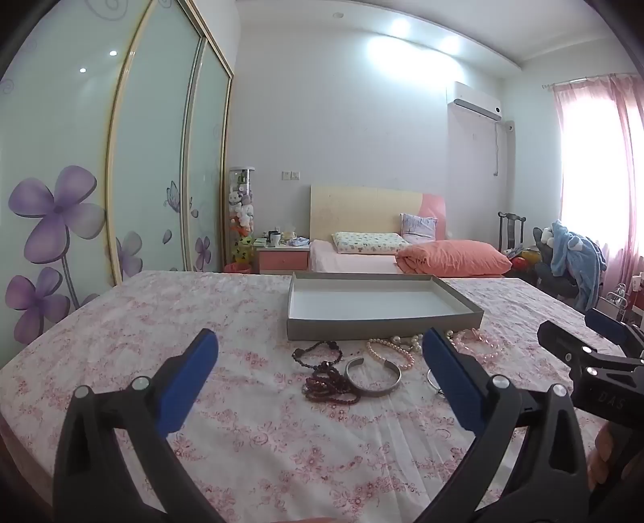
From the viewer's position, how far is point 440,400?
216 millimetres

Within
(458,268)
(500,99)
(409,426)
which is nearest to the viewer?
(409,426)

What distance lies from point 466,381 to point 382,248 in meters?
2.02

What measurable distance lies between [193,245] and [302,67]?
82.97 inches

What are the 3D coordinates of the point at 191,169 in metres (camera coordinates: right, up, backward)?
(-0.928, 0.666, -1.512)

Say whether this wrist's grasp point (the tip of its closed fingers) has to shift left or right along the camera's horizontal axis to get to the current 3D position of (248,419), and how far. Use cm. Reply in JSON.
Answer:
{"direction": "left", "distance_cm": 6.8}

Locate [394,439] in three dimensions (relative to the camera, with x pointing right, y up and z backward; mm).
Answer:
(65, -159, -172)

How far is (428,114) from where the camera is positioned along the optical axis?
224.2 cm

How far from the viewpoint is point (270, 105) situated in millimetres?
2104

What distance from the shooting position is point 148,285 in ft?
1.55

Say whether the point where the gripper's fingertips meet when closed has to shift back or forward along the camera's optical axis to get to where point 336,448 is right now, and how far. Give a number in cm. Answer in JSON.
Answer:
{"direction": "forward", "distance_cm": 3.6}

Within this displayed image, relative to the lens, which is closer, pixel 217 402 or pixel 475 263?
pixel 217 402

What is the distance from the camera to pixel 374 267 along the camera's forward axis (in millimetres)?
1708

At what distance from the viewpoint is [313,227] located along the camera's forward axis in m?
2.39

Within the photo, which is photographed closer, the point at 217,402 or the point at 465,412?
the point at 465,412

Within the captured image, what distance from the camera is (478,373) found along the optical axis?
67 millimetres

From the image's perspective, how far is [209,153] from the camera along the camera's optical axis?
1.82 meters

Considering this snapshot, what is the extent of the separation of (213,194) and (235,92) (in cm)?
115.1

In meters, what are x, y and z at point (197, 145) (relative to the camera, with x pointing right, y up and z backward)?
(-0.931, 0.886, -1.548)

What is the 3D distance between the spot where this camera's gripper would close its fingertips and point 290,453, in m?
0.13

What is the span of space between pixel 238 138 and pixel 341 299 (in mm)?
2312

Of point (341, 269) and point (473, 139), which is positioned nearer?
point (341, 269)

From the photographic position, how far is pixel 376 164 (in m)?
2.36

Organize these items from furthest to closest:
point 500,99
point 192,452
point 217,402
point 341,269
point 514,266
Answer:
point 500,99 → point 514,266 → point 341,269 → point 217,402 → point 192,452

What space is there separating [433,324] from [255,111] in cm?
254.2

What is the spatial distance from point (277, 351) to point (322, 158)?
2.31 m

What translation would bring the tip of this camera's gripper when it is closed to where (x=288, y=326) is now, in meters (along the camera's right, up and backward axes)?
(-0.044, -0.052, -0.195)
